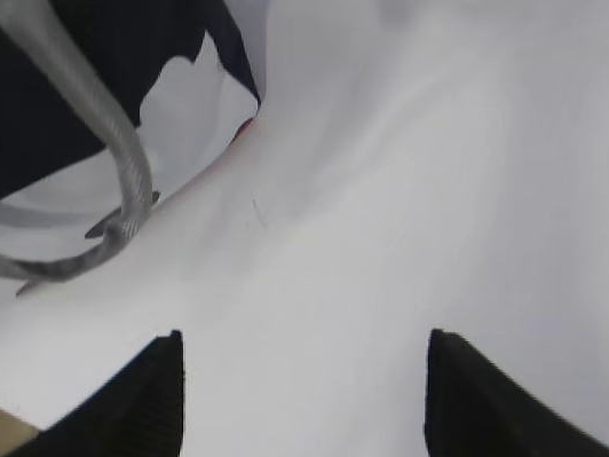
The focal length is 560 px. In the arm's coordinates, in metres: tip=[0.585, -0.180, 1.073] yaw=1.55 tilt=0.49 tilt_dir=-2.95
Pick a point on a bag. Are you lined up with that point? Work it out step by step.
Bag: at (42, 91)
Where the gripper would land: (337, 311)
Error right in the picture ≈ -0.118 m
Error up in the picture ≈ 0.100 m
Picture right, in the arm's axes = (cos(yaw), sin(yaw)) = (cos(1.55), sin(1.55)) = (0.021, 1.000)
Picture up, in the arm's axes = (-sin(yaw), cos(yaw)) = (-1.000, 0.021)
Move = error right × picture right + error up × picture up = -0.118 × (0.021, 1.000) + 0.100 × (-1.000, 0.021) = (-0.102, -0.116) m
New position = tip + move = (0.585, -0.180) + (-0.102, -0.116) = (0.483, -0.296) m
Distance to move = √((-0.102)² + (-0.116)²) = 0.154 m
Lined up (within 0.02 m)? 0.154 ≥ 0.02, so no
